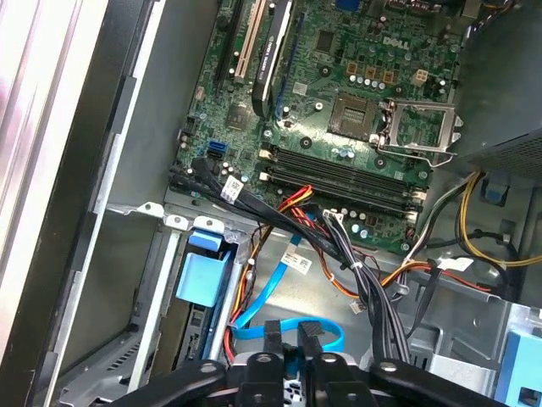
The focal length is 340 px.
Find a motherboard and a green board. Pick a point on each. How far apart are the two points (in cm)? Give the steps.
Motherboard: at (323, 93), depth ≈ 33.7 cm
Green board: at (323, 69), depth ≈ 33.8 cm
Gap in the image plane ≈ 2.4 cm
Depth gap = 33.8 − 33.7 = 0.1 cm
Total distance = √(gap in the image plane² + depth gap²) = √(2.4² + 0.1²) = 2.4 cm
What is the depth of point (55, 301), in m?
0.174
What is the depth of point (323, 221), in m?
0.281
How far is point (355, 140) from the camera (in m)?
0.335
